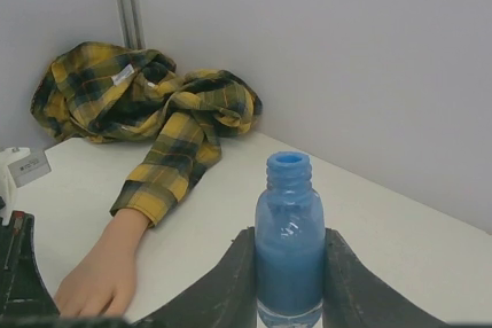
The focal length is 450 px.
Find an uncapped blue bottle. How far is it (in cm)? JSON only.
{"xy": [290, 229], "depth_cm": 12.1}
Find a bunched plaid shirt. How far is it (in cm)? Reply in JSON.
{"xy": [146, 102], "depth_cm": 80.0}
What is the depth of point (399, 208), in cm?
70.8
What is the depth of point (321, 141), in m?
0.78
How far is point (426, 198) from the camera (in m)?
0.71
